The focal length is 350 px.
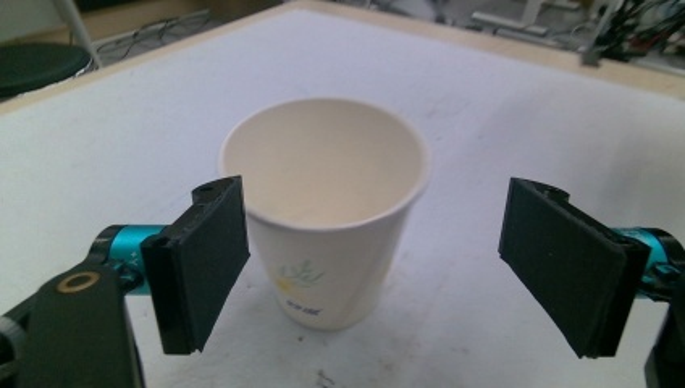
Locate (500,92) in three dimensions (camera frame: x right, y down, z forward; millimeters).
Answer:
(146, -93, 323)

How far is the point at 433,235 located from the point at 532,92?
21.2 cm

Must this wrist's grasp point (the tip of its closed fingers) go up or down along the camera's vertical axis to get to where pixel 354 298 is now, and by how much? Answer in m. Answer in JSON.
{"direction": "down", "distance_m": 0.034}

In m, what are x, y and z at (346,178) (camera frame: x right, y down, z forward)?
(0.002, -0.007, 0.161)

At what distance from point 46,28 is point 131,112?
1.642 metres

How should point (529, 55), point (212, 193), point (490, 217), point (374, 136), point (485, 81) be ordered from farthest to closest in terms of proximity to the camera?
point (529, 55) > point (485, 81) > point (490, 217) > point (374, 136) > point (212, 193)

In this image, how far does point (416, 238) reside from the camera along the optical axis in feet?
0.646

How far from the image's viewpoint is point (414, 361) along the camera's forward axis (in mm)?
148

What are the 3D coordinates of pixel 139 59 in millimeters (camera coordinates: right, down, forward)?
(-221, -147, 380)

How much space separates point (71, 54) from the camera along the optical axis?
909 millimetres

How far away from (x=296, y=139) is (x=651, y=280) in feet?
0.399

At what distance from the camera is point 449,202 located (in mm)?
218

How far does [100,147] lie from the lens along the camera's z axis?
10.11 inches

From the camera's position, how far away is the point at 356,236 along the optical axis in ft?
0.330

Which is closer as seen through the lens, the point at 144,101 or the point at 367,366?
the point at 367,366

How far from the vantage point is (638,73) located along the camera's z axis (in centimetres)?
36.9

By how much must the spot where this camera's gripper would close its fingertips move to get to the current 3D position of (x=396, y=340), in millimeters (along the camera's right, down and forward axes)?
(14, 58, 41)

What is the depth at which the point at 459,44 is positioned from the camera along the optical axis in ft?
1.359

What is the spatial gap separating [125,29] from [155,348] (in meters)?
2.645

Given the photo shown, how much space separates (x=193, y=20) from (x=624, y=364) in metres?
2.785

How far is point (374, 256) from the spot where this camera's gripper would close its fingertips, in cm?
1.4

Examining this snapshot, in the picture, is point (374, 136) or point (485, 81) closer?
point (374, 136)

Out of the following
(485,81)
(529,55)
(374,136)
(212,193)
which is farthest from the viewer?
(529,55)

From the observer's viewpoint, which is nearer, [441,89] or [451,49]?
[441,89]

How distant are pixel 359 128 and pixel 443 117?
16.7 cm

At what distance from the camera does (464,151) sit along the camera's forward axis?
25.7cm

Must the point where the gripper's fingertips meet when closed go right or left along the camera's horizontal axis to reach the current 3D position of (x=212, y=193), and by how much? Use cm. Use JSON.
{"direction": "left", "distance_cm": 4.3}
